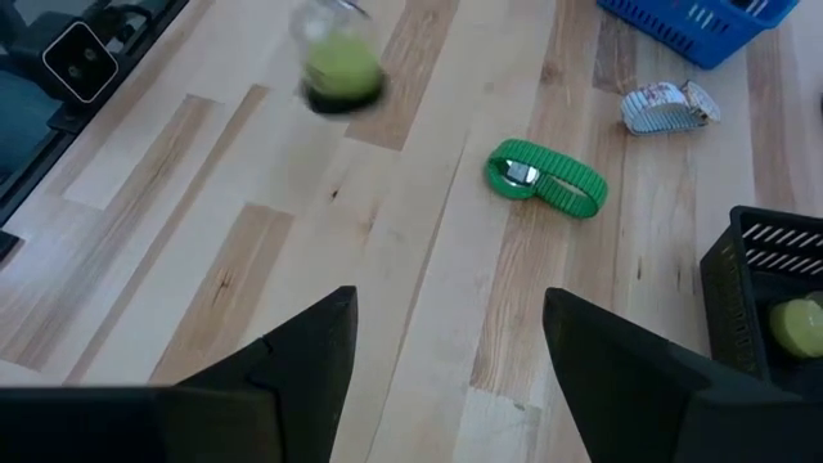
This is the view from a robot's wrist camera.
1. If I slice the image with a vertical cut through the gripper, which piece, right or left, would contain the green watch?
right
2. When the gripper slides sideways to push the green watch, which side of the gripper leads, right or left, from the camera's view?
right
